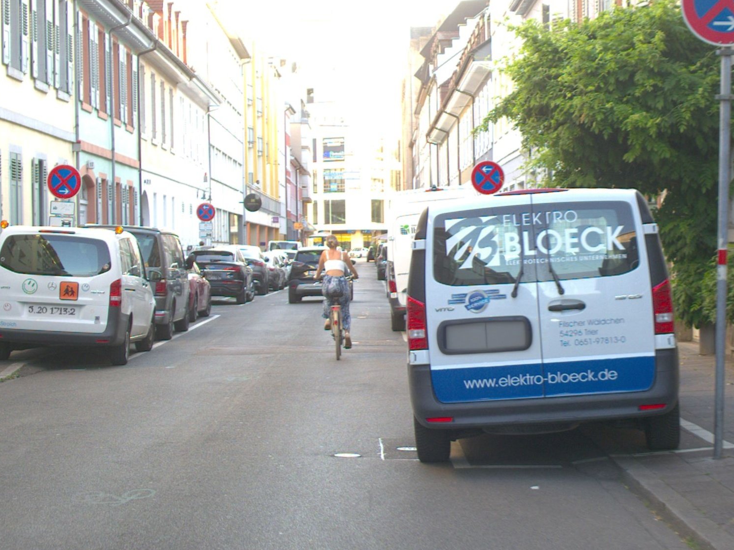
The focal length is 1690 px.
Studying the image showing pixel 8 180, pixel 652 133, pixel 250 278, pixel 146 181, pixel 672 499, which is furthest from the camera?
pixel 146 181

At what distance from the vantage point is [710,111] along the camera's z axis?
19352 millimetres

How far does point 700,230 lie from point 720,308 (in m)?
2.38

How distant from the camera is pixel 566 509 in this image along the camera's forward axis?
10041 mm

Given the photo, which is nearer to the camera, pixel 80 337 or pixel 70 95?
pixel 80 337

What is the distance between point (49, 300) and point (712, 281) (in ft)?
28.6

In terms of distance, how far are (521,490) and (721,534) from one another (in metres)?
2.23

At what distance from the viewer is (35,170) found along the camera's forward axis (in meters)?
34.9

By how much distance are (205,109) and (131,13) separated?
2285 cm

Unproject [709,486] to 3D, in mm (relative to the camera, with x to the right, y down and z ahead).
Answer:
(2093, 1286, 10312)

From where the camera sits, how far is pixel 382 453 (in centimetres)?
1280

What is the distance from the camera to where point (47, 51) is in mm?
36182

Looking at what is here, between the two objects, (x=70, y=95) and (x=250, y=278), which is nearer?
(x=70, y=95)

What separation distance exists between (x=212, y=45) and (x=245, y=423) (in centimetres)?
6166

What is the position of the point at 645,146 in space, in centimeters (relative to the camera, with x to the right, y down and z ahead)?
(348, -160, 2112)

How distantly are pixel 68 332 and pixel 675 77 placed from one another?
28.7 ft

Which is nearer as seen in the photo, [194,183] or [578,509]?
[578,509]

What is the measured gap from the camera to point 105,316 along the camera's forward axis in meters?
22.7

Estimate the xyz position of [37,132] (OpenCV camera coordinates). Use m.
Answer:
(-6.82, -2.93, 35.09)

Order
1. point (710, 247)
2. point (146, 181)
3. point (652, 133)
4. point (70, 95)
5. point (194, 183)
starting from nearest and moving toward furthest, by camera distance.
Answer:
point (652, 133) < point (710, 247) < point (70, 95) < point (146, 181) < point (194, 183)

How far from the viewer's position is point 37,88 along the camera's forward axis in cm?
3524

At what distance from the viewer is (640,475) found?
11.0 m

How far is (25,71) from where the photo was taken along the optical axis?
3396 cm
